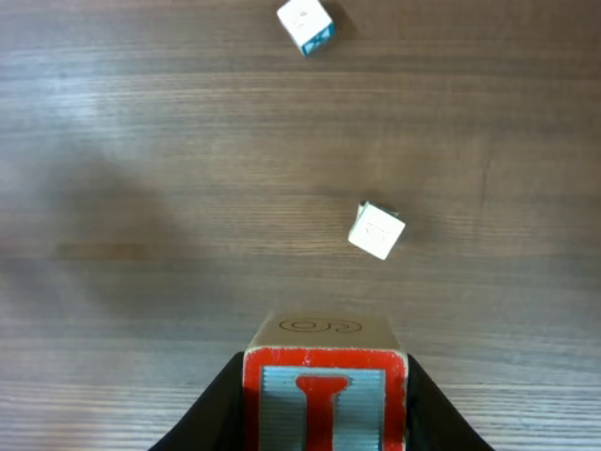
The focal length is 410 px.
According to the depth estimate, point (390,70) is 32.2 cm from the camera.
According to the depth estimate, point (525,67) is 31.0 cm from the camera.
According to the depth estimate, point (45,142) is 36.3 cm from the camera.
